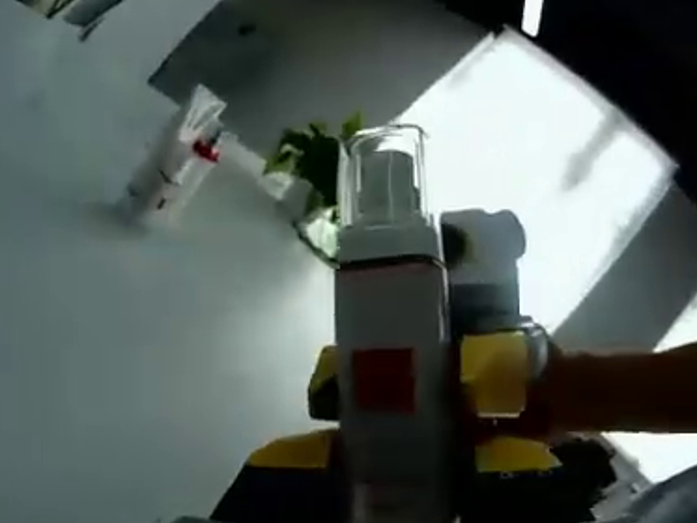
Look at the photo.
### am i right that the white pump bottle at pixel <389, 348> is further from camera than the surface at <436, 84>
no

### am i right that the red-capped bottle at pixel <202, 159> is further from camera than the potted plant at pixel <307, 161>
no

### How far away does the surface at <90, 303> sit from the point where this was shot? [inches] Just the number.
11.4

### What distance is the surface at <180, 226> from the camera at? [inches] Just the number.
22.0

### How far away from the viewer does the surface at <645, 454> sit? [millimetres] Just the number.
1832

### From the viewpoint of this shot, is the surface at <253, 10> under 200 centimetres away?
no

